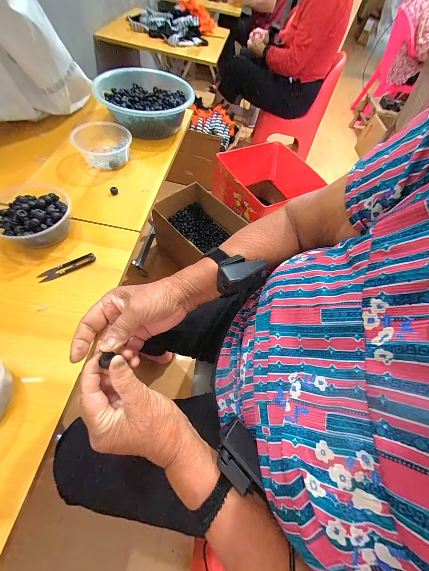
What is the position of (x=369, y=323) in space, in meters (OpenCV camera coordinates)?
(0.113, 0.028, 0.158)

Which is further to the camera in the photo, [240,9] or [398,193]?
[240,9]

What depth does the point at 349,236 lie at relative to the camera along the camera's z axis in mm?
230

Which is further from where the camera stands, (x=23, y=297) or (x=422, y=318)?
(x=23, y=297)

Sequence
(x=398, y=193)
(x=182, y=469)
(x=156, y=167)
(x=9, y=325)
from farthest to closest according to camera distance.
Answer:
(x=156, y=167), (x=9, y=325), (x=182, y=469), (x=398, y=193)

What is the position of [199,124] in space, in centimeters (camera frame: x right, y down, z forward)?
(-7.5, -79.3, 106.6)

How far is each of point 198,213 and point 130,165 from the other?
1.520 feet

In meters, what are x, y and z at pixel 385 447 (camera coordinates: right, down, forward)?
(0.101, 0.095, 0.128)

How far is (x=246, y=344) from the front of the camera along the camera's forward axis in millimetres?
284

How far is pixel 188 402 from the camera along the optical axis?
15.82 inches

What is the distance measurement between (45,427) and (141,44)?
148.0cm

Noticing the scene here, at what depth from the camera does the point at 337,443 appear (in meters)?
0.150

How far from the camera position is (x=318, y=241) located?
0.275 meters

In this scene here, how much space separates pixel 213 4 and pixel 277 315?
209.8cm

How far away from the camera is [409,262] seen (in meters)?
0.140

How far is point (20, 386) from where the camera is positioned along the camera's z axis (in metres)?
0.320

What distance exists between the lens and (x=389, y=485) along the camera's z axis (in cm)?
12.2

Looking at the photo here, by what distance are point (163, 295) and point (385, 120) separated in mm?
2172

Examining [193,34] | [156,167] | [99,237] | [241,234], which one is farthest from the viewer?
[193,34]

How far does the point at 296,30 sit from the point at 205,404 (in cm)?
139.8

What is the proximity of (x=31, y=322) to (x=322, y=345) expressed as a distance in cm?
43.6

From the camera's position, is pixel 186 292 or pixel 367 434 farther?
pixel 186 292

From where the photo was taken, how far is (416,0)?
4.595 feet
